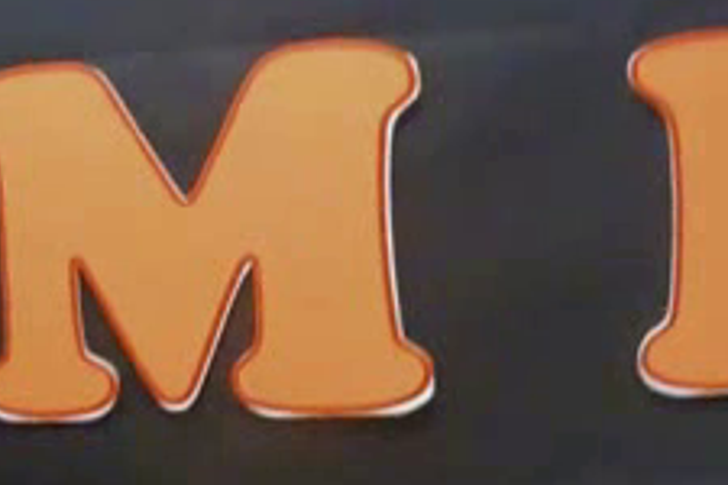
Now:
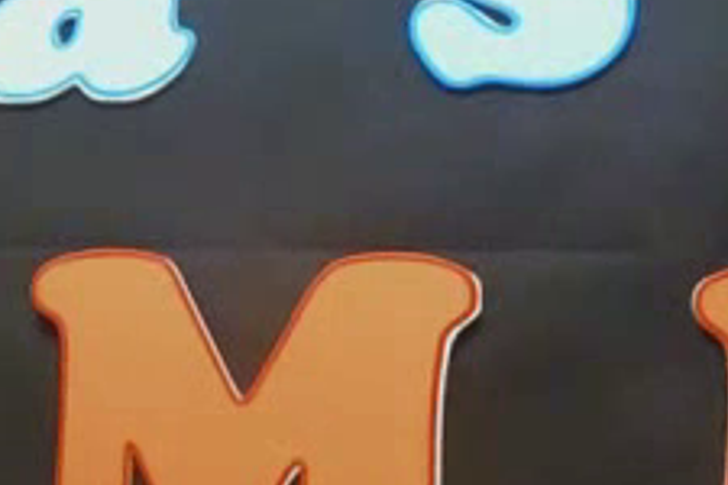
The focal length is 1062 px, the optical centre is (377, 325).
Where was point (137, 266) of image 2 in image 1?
[63, 79]
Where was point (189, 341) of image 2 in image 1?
[125, 148]
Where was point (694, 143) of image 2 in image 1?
out of view
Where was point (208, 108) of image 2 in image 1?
out of view
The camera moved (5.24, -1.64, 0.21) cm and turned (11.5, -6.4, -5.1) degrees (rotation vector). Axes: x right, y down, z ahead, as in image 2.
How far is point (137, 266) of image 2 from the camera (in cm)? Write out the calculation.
In image 1: (63, 79)
Lens distortion: too large to triangulate
Depth by eye ≈ 86.5 cm
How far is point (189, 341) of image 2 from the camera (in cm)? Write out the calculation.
In image 1: (125, 148)
Lens distortion: too large to triangulate
Depth by eye ≈ 84.2 cm
